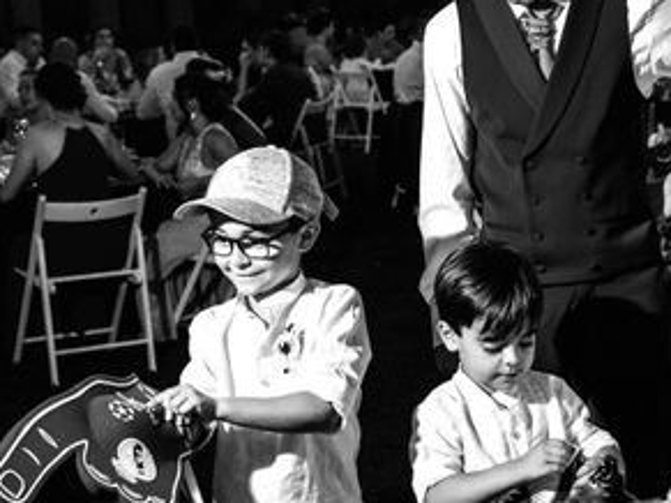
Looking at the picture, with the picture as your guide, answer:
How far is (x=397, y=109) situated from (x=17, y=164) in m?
4.06

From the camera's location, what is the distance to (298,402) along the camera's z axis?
2.84m

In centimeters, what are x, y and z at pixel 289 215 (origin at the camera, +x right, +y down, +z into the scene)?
(-9, -7, 293)

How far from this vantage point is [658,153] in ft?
21.7

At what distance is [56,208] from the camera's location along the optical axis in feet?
20.1

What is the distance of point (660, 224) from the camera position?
3326 millimetres

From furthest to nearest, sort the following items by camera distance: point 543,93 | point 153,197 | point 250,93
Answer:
point 250,93, point 153,197, point 543,93

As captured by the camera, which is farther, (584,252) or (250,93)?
(250,93)

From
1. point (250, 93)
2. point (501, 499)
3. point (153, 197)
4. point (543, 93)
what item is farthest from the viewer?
point (250, 93)

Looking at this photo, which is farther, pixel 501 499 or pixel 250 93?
pixel 250 93

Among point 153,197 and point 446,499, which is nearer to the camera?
point 446,499

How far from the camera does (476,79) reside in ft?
10.6

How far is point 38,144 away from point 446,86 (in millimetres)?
3524

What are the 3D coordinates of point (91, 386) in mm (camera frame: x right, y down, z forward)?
(-437, 243, 2701)

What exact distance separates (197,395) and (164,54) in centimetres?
1272

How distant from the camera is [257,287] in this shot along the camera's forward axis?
298cm

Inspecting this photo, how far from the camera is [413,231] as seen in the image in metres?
9.51

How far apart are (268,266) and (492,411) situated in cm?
53

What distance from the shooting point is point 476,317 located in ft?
9.12

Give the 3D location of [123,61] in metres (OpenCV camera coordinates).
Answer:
(-1.83, -1.65, 13.16)

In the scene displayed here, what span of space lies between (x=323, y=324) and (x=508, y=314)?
1.29ft

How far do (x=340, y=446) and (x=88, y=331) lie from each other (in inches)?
153

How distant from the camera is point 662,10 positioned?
3.19 metres
